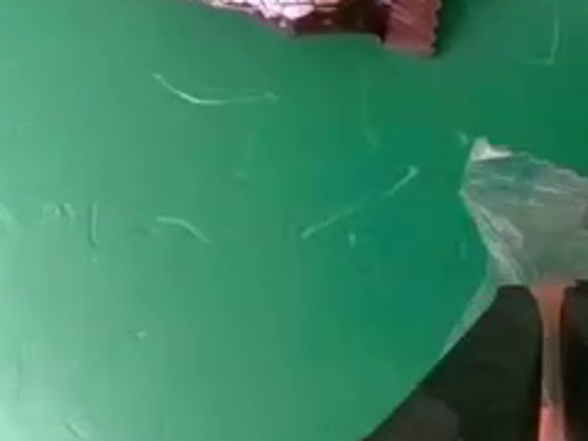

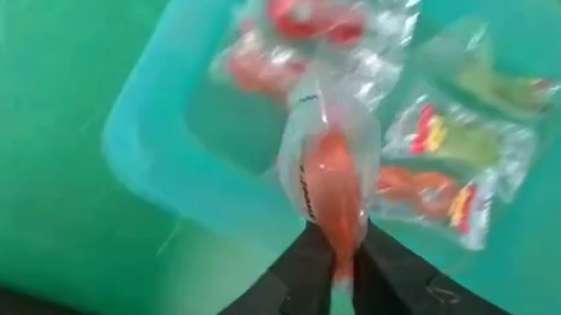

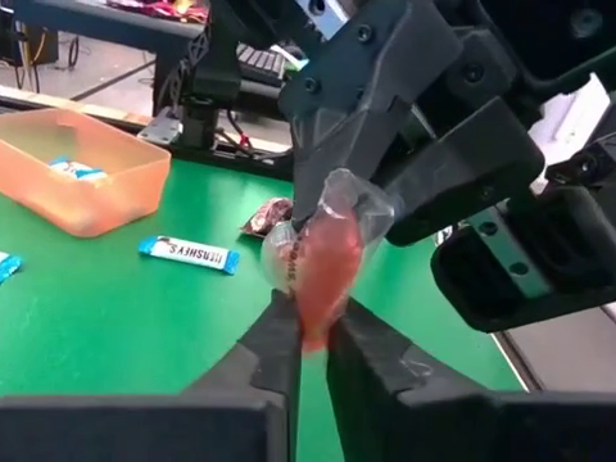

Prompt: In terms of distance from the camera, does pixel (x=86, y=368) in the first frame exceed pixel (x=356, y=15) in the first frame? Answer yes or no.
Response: Yes.

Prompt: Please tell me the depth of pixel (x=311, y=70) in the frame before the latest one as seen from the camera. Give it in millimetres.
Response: Around 190 millimeters.

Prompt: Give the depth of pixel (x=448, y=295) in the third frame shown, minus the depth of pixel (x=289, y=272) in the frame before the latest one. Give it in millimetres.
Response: 106 millimeters.

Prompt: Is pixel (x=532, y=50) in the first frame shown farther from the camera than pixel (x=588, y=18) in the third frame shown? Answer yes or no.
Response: No.

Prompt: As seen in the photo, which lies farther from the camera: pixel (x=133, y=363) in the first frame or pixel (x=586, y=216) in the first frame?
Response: Pixel (x=133, y=363) in the first frame.

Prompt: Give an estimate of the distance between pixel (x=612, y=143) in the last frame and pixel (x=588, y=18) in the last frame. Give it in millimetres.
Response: Around 614 millimeters.

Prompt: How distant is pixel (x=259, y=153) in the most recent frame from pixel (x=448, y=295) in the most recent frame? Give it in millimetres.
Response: Around 510 millimeters.

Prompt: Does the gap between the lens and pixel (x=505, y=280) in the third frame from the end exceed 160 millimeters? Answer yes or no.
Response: No.

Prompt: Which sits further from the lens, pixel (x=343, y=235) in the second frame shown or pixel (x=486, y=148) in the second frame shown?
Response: Pixel (x=486, y=148) in the second frame shown.

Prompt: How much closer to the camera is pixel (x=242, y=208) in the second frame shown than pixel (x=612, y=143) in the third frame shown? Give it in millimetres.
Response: 422 millimeters.

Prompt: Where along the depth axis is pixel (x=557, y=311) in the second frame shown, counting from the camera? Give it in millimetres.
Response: Around 232 millimeters.

